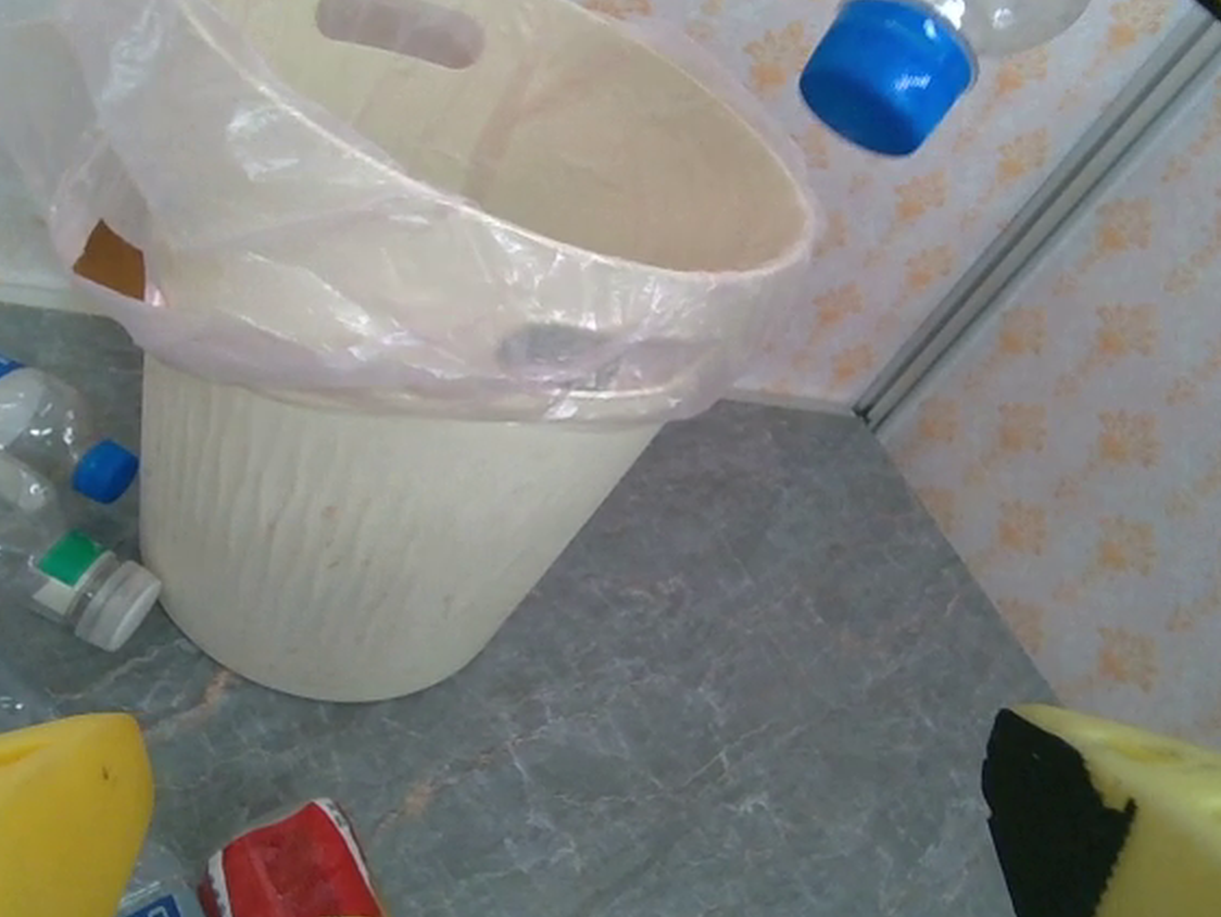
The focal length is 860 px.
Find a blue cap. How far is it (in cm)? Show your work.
Location: (887, 72)
Endpoints: (827, 35), (946, 110)
Size in the image = sqrt((946 - 827)^2 + (110 - 35)^2) = 141 px
Physical size: about 2.8 cm
Depth = focal length * physical size / size in the image = 860 * 2.8 / 141 = 17.1 cm
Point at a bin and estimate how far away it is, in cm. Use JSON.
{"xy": [466, 240], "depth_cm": 23.7}
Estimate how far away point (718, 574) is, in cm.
63.4
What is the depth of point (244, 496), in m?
0.34
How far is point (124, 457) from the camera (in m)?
0.45
